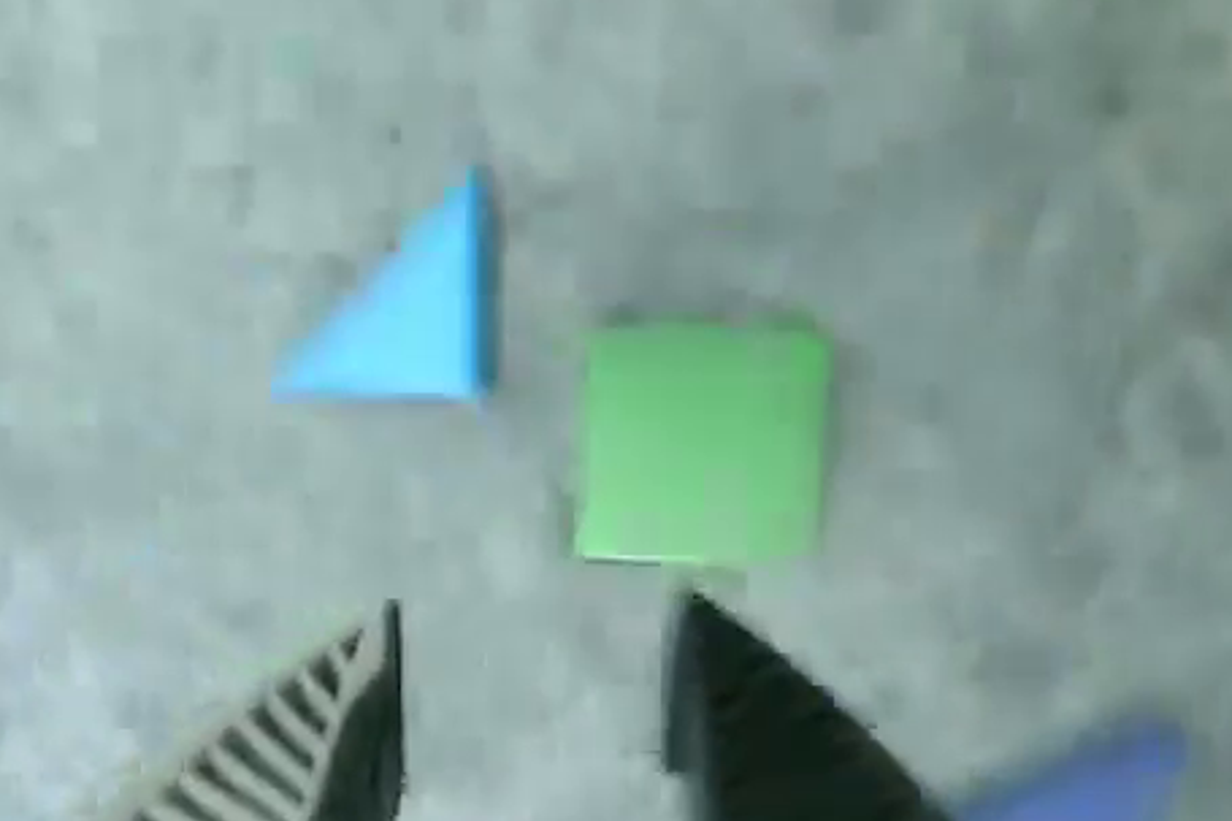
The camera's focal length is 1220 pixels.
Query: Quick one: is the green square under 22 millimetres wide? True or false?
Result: False
